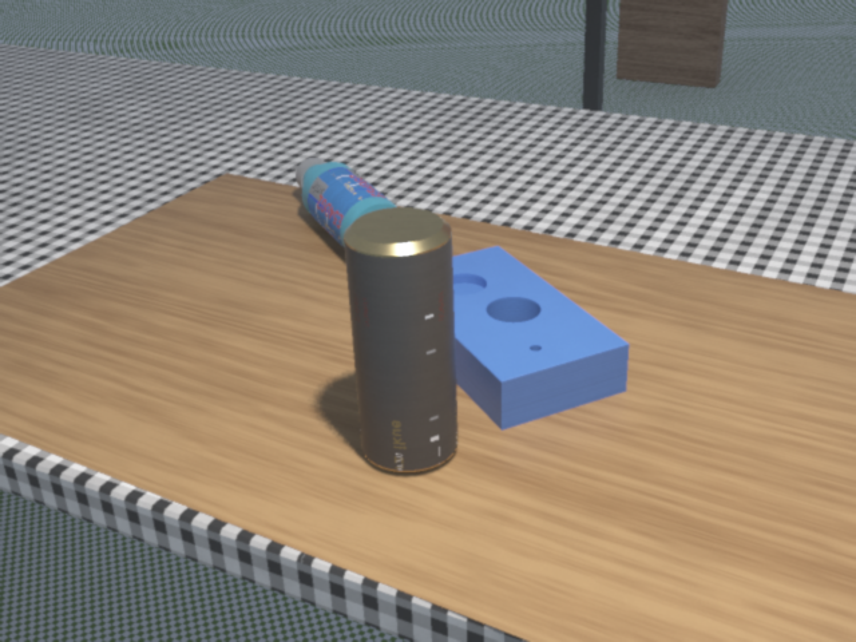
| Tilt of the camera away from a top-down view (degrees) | 61 |
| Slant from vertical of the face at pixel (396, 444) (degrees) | 0 |
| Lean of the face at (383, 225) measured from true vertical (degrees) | 90 |
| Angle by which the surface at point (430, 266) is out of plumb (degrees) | 0 |
